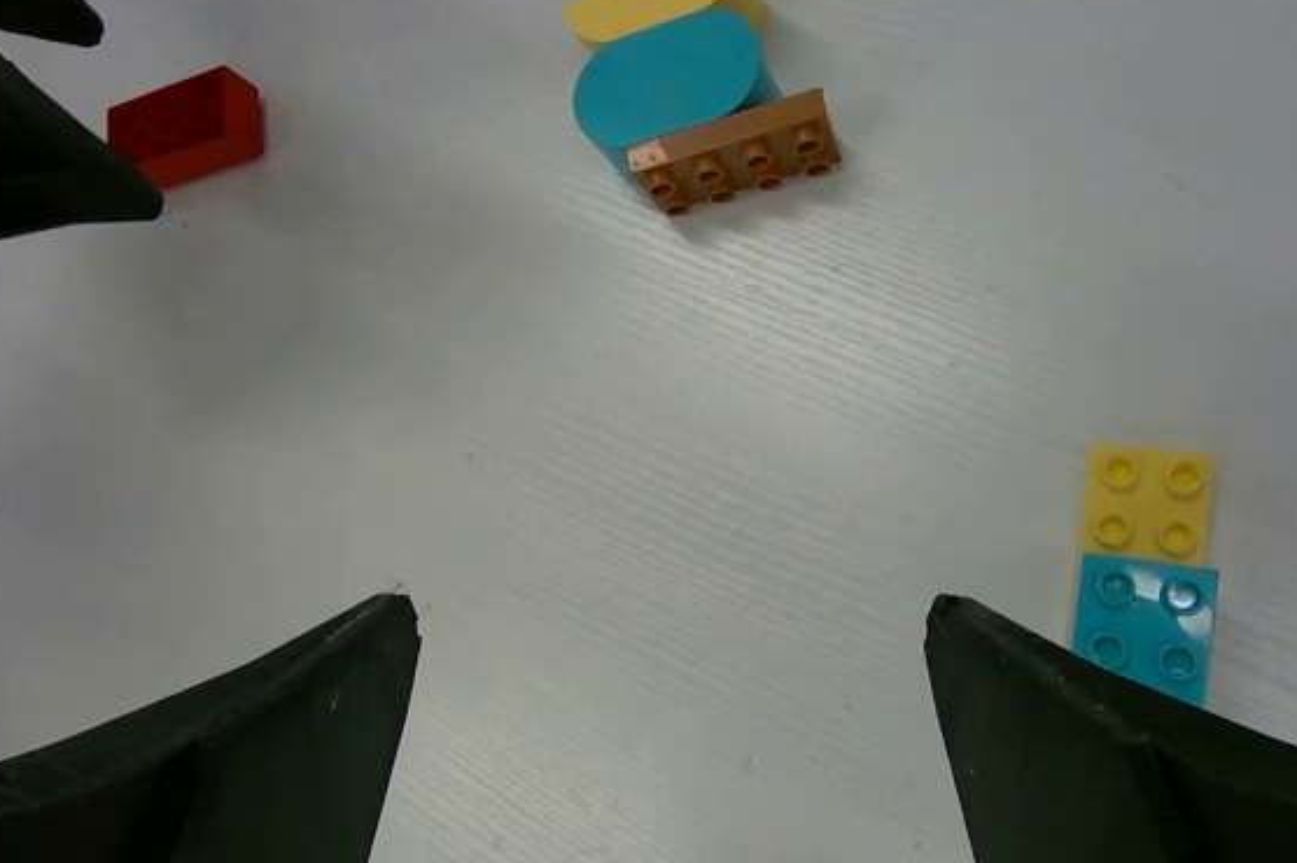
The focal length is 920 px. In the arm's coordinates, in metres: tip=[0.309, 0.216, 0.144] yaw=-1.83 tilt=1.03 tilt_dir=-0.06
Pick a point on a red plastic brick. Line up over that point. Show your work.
Red plastic brick: pixel (199, 127)
Spot straight below the gripper: (819, 618)
Error right in the picture ≈ -0.238 m
Error up in the picture ≈ 0.196 m
Picture right, in the arm's axes = (cos(yaw), sin(yaw)) = (cos(-1.83), sin(-1.83)) = (-0.256, -0.967)
Picture up, in the arm's axes = (-sin(yaw), cos(yaw)) = (0.967, -0.256)
Move = error right × picture right + error up × picture up = -0.238 × (-0.256, -0.967) + 0.196 × (0.967, -0.256) = (0.250, 0.180) m
Goal = tip + move = (0.309, 0.216) + (0.250, 0.180) = (0.559, 0.396) m
Length of the move = √(0.250² + 0.180²) = 0.308 m
Already lined up (within 0.02 m)? 0.308 ≥ 0.02, so no
